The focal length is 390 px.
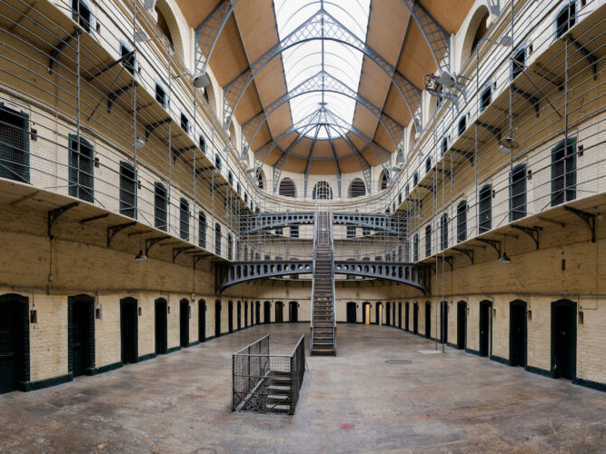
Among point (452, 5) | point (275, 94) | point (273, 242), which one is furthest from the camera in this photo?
point (273, 242)

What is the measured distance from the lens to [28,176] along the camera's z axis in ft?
25.2

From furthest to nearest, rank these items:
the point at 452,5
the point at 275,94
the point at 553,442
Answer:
the point at 275,94, the point at 452,5, the point at 553,442

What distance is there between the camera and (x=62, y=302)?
8850 mm

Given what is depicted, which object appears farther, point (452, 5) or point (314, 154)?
point (314, 154)

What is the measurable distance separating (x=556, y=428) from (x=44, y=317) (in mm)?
9873

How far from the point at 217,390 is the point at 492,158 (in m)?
11.0

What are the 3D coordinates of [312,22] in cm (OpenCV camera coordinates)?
(55, -1118, 2132)

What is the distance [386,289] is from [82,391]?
23826mm

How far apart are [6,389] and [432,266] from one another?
52.1ft

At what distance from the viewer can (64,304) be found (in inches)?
350

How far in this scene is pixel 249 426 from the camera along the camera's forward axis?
21.0 feet

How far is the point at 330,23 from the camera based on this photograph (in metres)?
21.3

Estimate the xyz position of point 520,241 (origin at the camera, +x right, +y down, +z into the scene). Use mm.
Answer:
(6290, 435, 11217)

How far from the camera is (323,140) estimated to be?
33633 millimetres

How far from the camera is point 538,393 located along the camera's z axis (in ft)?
26.9

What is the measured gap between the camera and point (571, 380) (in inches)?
362

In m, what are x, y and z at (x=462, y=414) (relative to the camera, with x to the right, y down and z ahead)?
(2.85, 3.34, 6.91)

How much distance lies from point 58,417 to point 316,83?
24.9m

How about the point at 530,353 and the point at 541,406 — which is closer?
the point at 541,406

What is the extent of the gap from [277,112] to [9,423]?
965 inches

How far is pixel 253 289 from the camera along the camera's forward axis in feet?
90.3

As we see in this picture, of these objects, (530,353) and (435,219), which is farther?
(435,219)
